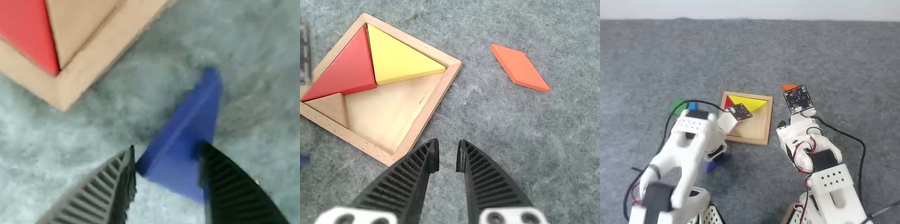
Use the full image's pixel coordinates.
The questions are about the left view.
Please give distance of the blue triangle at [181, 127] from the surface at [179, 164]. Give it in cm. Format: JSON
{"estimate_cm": 1.7}

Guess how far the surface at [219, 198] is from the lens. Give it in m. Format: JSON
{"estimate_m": 0.095}

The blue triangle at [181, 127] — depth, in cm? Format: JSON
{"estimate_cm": 11.3}

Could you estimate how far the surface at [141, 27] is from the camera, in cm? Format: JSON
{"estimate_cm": 9.6}

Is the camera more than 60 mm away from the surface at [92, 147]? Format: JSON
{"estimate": true}

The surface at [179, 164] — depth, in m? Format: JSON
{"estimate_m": 0.121}

